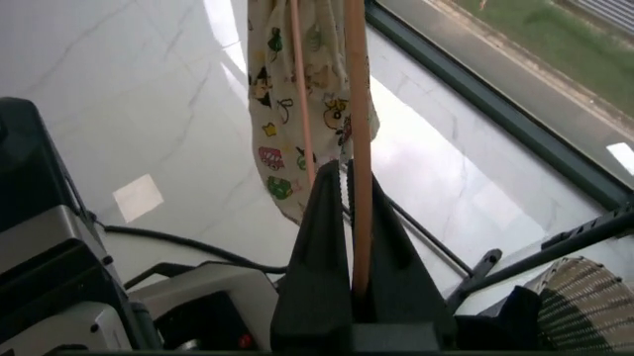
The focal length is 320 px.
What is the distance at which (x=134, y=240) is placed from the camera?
1099 millimetres

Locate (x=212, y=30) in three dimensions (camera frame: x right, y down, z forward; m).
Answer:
(-0.540, -0.770, 1.629)

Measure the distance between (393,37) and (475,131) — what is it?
0.617 meters

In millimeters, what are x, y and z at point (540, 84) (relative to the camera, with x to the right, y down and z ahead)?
(848, -363, 1205)

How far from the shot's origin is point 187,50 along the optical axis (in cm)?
156.0

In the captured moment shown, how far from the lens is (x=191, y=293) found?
74.0cm

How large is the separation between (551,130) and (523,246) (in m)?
0.495

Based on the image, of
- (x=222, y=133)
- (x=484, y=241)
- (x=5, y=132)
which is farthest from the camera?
(x=222, y=133)

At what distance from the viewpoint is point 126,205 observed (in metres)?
1.165

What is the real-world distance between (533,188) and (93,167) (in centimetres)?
169.7

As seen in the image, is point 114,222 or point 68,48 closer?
point 114,222

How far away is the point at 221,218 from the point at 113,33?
123.9 centimetres

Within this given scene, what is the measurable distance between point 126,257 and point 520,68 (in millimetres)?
1608

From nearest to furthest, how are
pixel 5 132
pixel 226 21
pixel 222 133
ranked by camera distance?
1. pixel 5 132
2. pixel 222 133
3. pixel 226 21

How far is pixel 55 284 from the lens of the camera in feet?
1.073

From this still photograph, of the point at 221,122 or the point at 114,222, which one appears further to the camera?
the point at 221,122

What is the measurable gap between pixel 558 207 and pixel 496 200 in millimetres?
219

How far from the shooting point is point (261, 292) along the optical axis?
2.477 ft

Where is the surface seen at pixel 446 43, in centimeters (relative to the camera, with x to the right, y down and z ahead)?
(58.5, -62.2, 144.2)

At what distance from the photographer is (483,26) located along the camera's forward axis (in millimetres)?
1265

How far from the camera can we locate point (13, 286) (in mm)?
315

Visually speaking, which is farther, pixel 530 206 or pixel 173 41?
pixel 173 41

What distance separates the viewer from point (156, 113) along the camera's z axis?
1376mm
